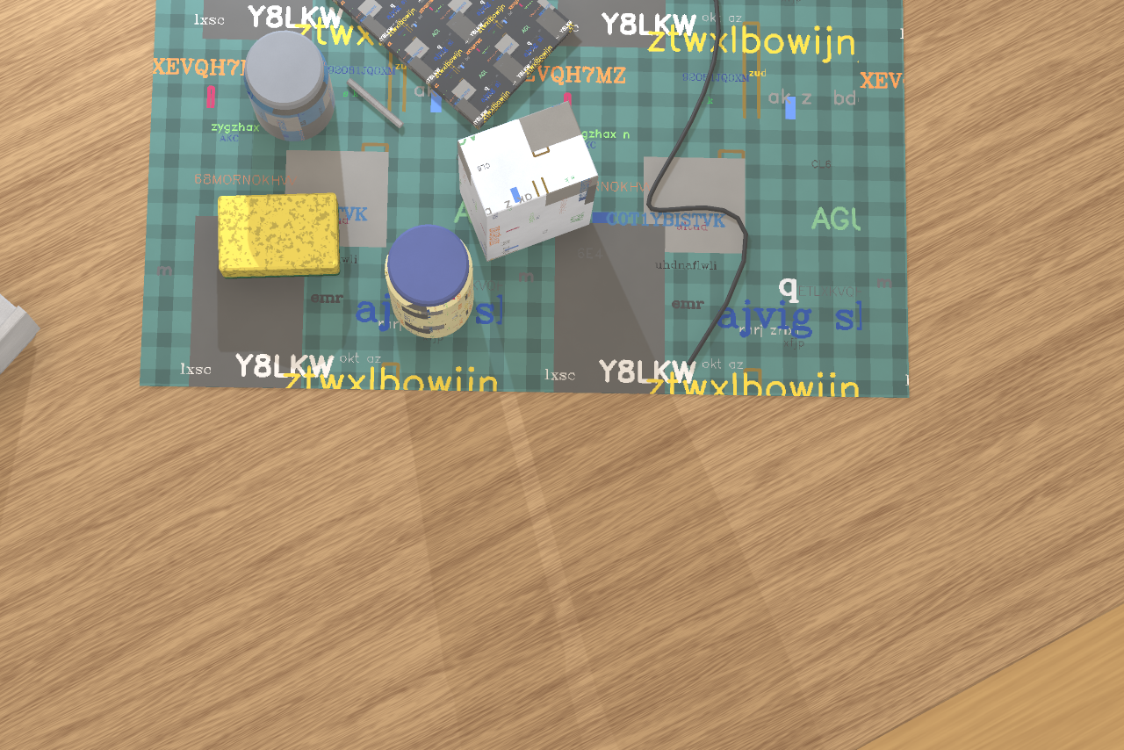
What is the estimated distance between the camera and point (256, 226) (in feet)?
6.010

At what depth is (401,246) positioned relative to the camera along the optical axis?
1726 mm

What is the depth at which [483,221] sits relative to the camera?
175.6 cm

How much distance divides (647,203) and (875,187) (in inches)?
7.75

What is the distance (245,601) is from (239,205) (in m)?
0.328

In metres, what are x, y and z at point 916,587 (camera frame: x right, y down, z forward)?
(0.295, 0.178, 1.835)

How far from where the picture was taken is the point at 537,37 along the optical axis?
189.3cm

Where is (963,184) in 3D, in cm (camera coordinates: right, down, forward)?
(34.6, -16.4, 189.4)

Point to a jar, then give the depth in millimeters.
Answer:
[289, 85], 1781 millimeters

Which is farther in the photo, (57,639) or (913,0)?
(913,0)

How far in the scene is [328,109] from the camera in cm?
185.2

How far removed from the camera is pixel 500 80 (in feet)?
6.185

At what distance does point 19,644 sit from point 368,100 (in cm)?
54.0

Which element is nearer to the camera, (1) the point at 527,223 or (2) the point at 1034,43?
(1) the point at 527,223

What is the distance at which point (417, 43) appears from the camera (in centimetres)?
188.8

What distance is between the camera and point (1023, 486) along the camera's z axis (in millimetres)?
1852

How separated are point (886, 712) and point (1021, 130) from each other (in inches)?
20.26
